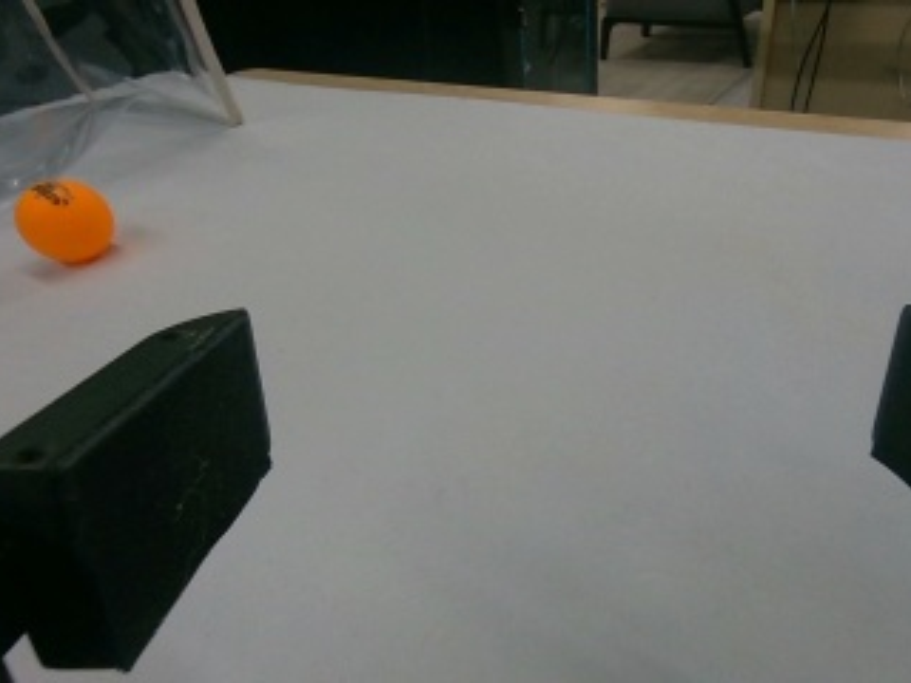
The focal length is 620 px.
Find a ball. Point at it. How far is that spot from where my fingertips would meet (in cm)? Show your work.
Where the fingertips would meet: at (574, 388), depth ≈ 11.2 cm
Ball: at (61, 217), depth ≈ 29.1 cm
Ahead = object depth - fingertip depth = 29.1 - 11.2 = 17.9 cm
Right of the fingertips ≈ -22.9 cm
Down from the fingertips ≈ -6.8 cm
Total distance = sqrt(ahead^2 + right^2 + down^2) = sqrt(17.9^2 + (-22.9)^2 + (-6.8)^2) = 29.9 cm
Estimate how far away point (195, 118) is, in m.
0.51
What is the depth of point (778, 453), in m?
0.18
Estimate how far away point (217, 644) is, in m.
0.15
